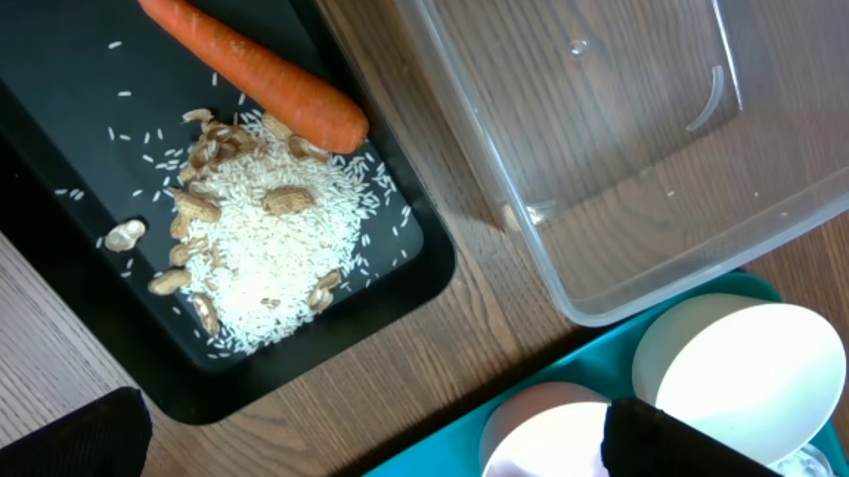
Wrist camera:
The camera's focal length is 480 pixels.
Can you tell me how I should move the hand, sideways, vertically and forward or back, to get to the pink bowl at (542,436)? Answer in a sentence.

To bring the fingertips to the pink bowl, the gripper must move 114 millimeters to the right, 191 millimeters down and 167 millimeters forward.

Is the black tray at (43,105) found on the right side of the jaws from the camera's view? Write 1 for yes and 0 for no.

0

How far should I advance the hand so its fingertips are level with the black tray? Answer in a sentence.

The approach depth from the fingertips to the black tray is about 187 millimeters.

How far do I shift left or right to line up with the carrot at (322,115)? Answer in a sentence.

Lining my fingers up with the carrot takes a sideways move of 27 millimeters to the left.

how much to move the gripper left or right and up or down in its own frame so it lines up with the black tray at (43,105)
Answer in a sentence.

The sideways and vertical offset from the gripper's axis to the black tray at (43,105) is 177 millimeters to the left and 28 millimeters up.

